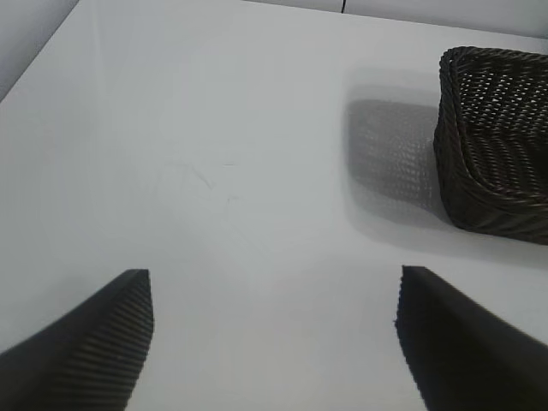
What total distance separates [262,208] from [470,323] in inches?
13.33

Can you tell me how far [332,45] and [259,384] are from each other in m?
0.441

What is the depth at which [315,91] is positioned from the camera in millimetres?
536

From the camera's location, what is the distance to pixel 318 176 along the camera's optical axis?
0.456 m

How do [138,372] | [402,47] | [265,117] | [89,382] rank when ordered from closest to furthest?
[89,382]
[138,372]
[265,117]
[402,47]

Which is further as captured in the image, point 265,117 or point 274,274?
point 265,117

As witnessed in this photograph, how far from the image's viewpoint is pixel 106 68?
522 mm

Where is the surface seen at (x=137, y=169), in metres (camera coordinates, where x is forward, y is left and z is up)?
(0.437, 0.140, 0.025)

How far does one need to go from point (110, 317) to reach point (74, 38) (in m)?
0.552

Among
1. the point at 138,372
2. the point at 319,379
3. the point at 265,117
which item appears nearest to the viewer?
the point at 138,372

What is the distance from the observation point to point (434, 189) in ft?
1.509

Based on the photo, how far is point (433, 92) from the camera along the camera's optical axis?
0.556 m

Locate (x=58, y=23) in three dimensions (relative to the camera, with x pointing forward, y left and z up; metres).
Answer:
(0.595, 0.294, 0.228)

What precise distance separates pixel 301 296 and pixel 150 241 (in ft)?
0.461

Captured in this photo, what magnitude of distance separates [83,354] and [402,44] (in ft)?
2.025

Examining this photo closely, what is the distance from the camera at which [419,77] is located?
0.572 meters

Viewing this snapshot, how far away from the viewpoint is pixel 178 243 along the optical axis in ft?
1.282

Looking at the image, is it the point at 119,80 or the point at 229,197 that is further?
the point at 119,80

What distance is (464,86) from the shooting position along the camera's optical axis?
1.603ft

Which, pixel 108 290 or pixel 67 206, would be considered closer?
pixel 108 290

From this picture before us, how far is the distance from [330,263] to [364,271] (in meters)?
0.031

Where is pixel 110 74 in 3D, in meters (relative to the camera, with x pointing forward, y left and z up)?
(0.516, 0.196, 0.139)

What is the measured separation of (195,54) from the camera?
1.819 feet
